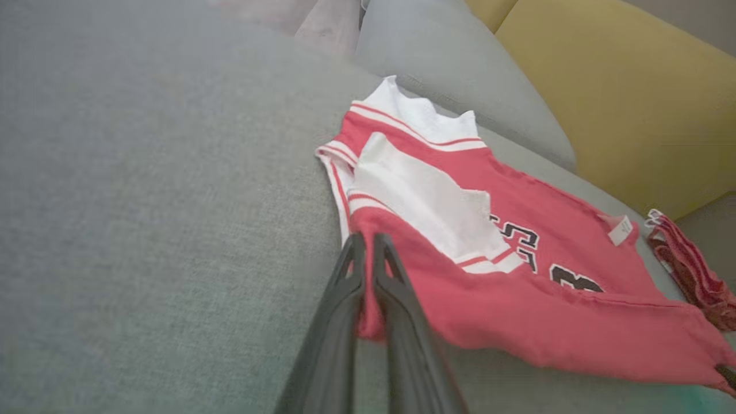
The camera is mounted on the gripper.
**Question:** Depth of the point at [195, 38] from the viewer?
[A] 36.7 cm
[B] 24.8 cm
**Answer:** [B]

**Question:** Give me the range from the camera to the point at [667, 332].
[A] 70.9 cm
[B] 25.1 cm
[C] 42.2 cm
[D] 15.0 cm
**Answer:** [B]

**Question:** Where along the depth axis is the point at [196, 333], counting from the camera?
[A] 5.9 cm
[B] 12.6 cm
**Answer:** [B]

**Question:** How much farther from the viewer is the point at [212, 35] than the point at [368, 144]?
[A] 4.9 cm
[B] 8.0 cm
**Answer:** [A]

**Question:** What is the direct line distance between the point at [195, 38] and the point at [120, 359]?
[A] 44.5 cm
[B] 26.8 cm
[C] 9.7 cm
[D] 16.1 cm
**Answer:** [B]

